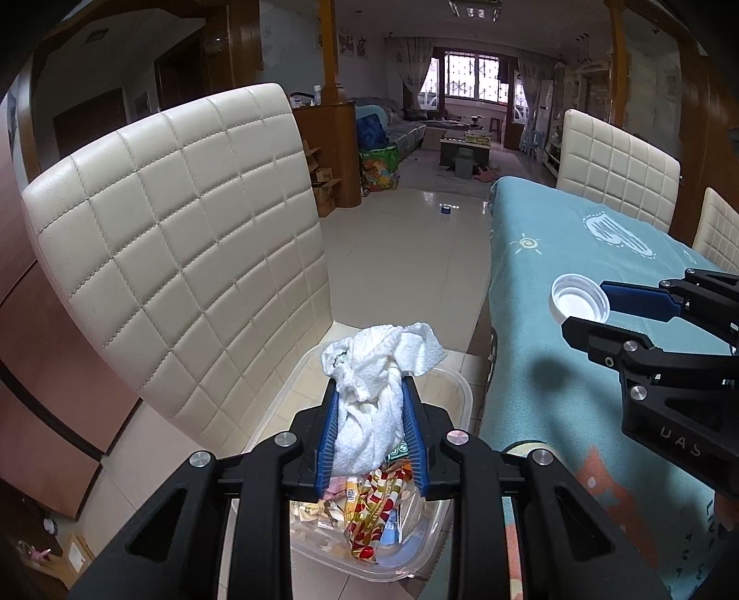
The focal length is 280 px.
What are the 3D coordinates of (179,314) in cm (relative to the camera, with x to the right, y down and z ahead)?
(-21.3, 0.1, 26.6)

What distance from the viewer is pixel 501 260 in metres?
0.32

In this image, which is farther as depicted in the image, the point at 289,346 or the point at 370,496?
the point at 289,346

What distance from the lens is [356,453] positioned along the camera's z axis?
0.312ft

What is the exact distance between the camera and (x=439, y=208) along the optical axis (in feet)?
6.91

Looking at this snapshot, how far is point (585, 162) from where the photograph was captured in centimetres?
45.8

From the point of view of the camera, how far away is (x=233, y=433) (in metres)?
0.38

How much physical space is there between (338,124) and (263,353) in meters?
1.90

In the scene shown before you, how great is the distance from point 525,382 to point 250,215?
358mm

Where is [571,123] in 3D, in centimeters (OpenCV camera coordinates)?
(46.9, -44.5, 42.2)

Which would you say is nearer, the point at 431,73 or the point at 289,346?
the point at 289,346

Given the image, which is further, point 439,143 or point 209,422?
point 439,143

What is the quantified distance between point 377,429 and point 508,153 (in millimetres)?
5372

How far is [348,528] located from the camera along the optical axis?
0.26m

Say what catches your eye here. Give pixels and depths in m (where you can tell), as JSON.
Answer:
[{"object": "crumpled white tissue", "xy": [374, 393], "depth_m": 0.111}, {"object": "cream quilted chair", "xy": [185, 259], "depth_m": 0.263}, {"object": "lid", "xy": [580, 303], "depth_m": 0.132}, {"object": "clear plastic bin", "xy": [467, 397]}]

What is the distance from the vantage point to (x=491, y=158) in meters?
3.42

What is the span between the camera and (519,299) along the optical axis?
23.1 centimetres

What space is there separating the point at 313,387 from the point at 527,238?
428mm
